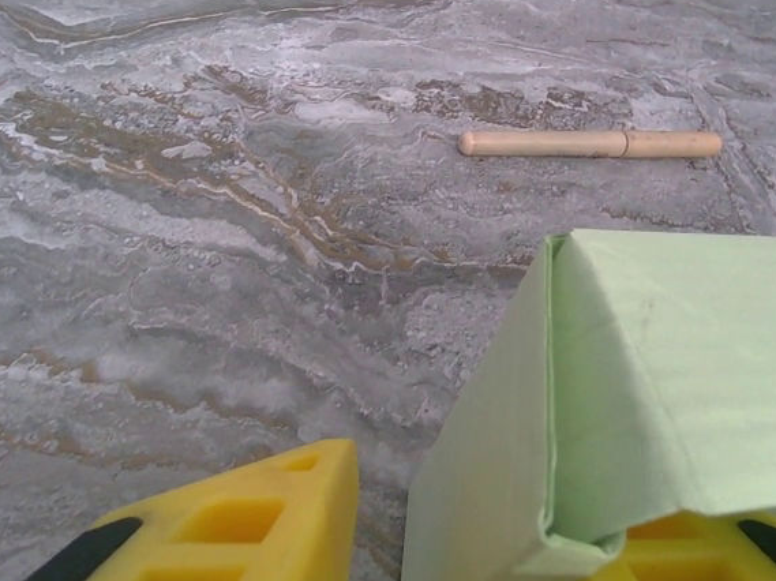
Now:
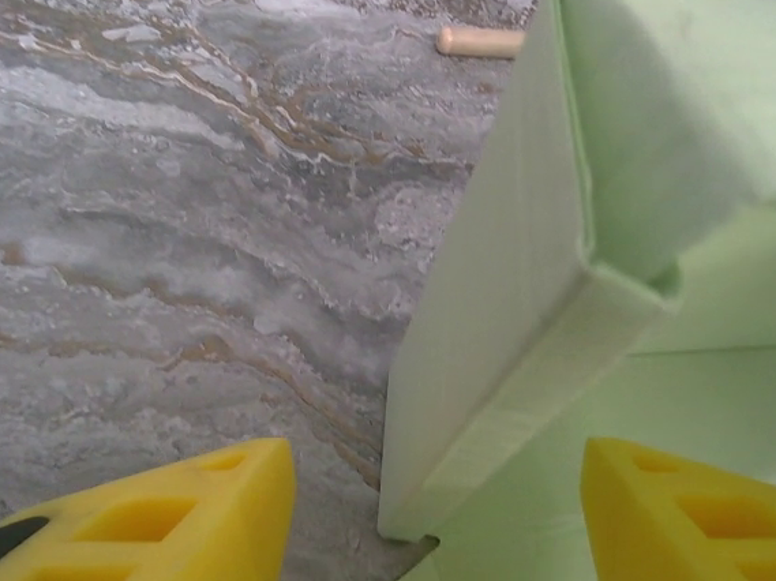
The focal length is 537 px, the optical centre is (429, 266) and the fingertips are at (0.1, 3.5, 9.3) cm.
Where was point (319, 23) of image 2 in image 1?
[352, 130]
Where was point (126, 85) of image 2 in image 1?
[182, 202]
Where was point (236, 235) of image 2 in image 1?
[281, 346]
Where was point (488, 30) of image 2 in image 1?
[507, 128]
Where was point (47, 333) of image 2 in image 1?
[119, 447]
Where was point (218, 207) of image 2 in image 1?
[265, 320]
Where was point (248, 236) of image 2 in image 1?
[292, 347]
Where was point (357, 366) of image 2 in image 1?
[390, 472]
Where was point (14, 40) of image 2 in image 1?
[87, 163]
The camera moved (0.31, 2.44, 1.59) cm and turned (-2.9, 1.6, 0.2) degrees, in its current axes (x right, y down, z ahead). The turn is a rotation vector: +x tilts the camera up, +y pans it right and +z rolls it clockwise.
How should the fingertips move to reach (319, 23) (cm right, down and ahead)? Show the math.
In image 1: (352, 130)
Lens distortion: small
With the camera's turn undone = (352, 130) rotated by (2.9, -1.6, -0.2) degrees = (335, 100)
Disparity in y = 100 − 23 = 77 px
Pixels from centre = 100 − 266 = -166 px
Depth = (focal length × move down − pixels from centre × move ahead) / disparity = (537 × 2.44 − (-166) × 1.59) / 77 = (1310.28 − (-263.94)) / 77 = 1574.22 / 77 = 20.4 cm
Right of the camera = (x − centre x) × depth / focal length = (319 − 429) × 20.4 / 537 = -4.2 cm
Down from the camera = (y − centre y) × depth / focal length = (23 − 266) × 20.4 / 537 = -9.2 cm
Offset = (right, down, depth) − fingertips = (-4.2, -9.2, 20.4) − (0.1, 3.5, 9.3) = (-4.3, -12.7, 11.1) cm
If I closed now, would that point be between the fingertips? no
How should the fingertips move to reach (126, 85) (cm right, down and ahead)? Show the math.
In image 1: (182, 202)
Lens distortion: small
With the camera's turn undone = (182, 202) rotated by (2.9, -1.6, -0.2) degrees = (161, 174)
Disparity in y = 174 − 85 = 89 px
Pixels from centre = 174 − 266 = -92 px
Depth = (focal length × move down − pixels from centre × move ahead) / disparity = (537 × 2.44 − (-92) × 1.59) / 89 = (1310.28 − (-146.28)) / 89 = 1456.56 / 89 = 16.4 cm
Right of the camera ≈ -9.4 cm
Down from the camera ≈ -5.6 cm
Offset = (right, down, depth) − fingertips = (-9.4, -5.6, 16.4) − (0.1, 3.5, 9.3) = (-9.5, -9.1, 7.1) cm
If I closed now, would that point be between the fingertips? no
